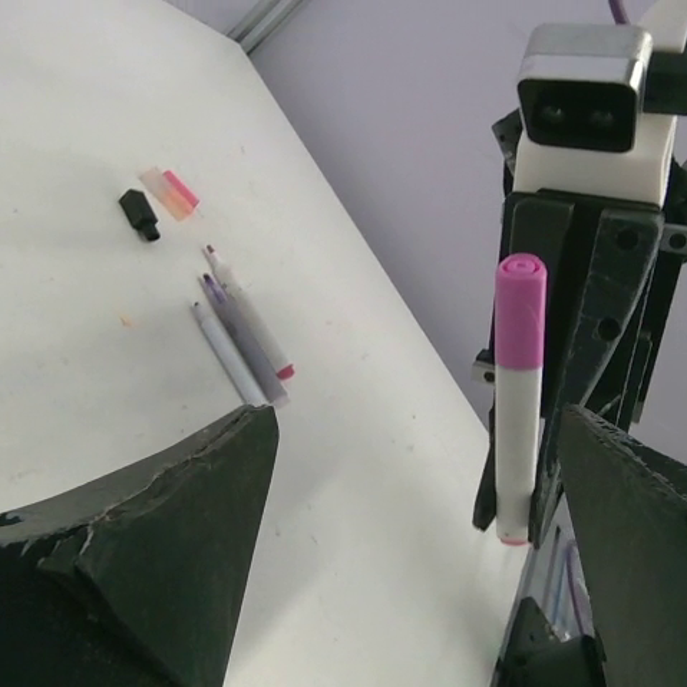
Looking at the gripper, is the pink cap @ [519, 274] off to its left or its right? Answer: Right.
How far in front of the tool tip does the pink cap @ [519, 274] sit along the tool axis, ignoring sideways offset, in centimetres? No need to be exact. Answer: 2 cm.
